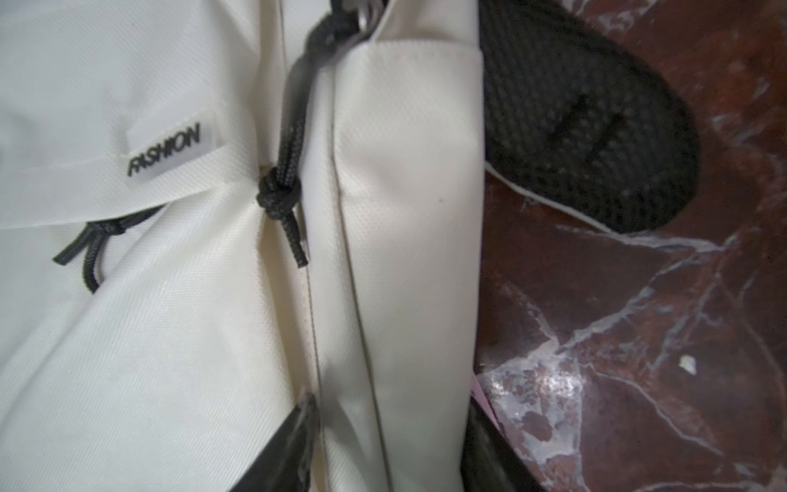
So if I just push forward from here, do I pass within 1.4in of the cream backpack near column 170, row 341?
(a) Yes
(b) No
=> (b) No
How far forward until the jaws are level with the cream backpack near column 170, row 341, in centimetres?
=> 2.0cm
